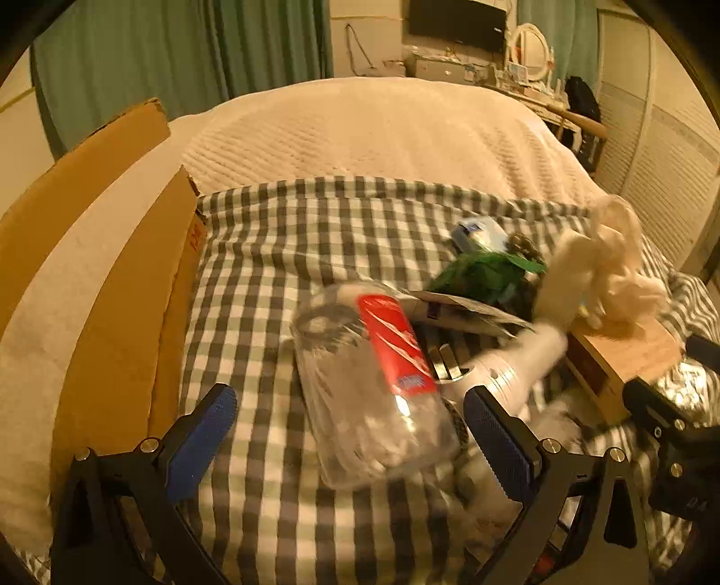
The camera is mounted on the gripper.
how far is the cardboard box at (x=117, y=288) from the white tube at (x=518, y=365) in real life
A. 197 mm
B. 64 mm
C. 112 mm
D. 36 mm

A

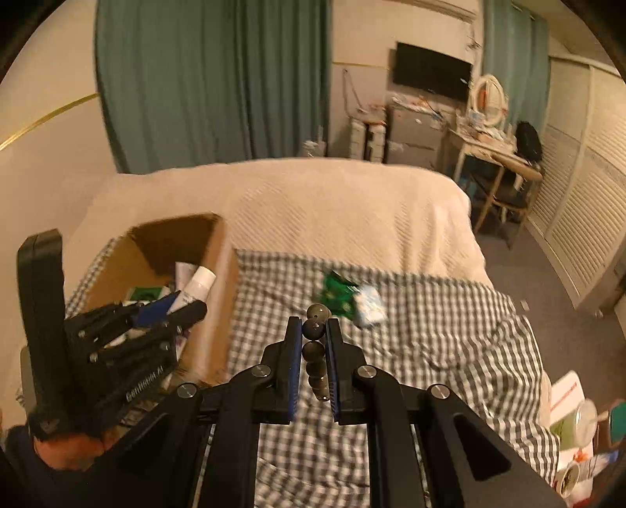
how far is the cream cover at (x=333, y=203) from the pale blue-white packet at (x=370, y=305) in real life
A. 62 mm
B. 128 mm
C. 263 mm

C

